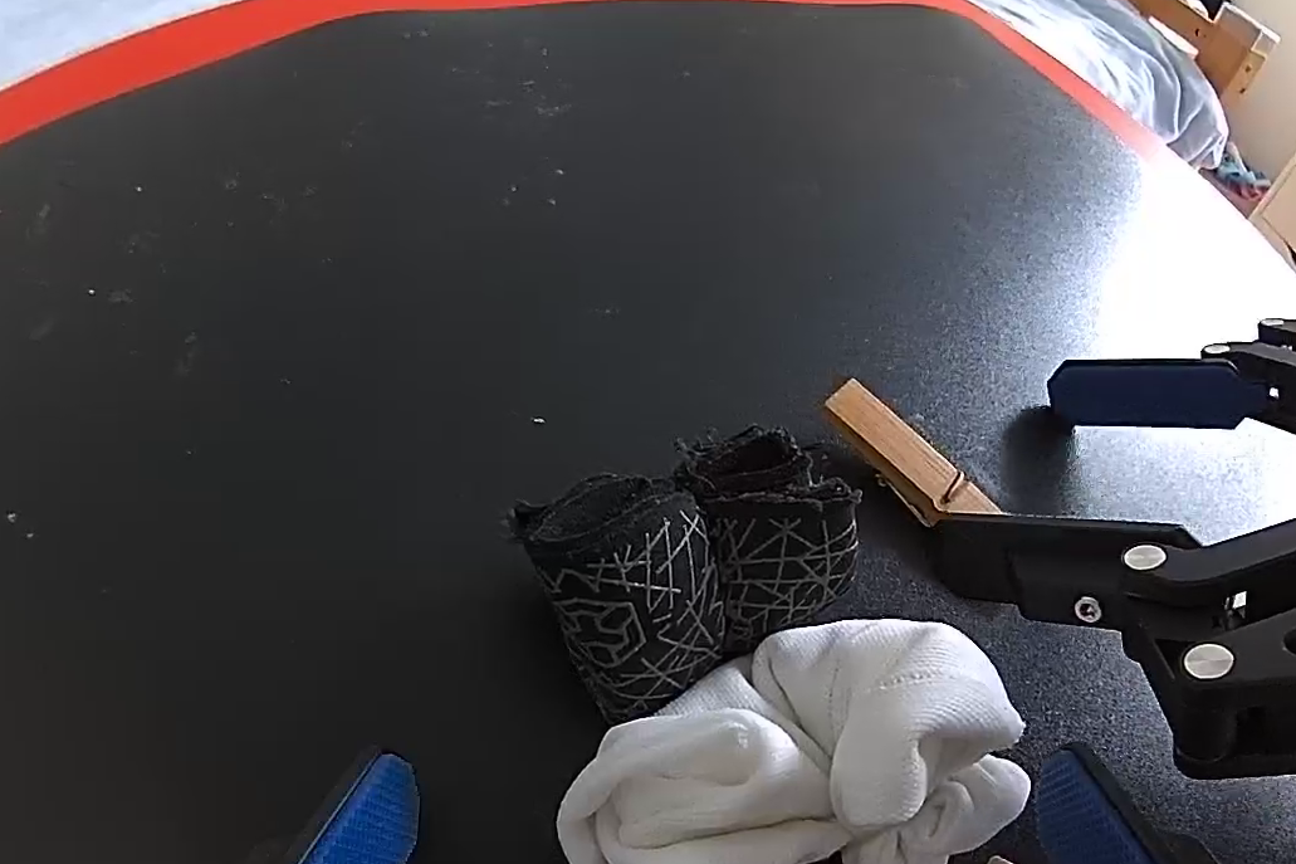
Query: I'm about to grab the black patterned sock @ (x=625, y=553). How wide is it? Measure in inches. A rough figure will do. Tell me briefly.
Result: Around 1 inch across.
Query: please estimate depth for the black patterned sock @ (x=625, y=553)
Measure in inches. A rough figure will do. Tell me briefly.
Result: 4 inches or so.
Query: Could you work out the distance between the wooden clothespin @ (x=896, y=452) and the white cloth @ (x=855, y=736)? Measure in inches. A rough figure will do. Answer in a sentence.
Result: They're about 3 inches apart.
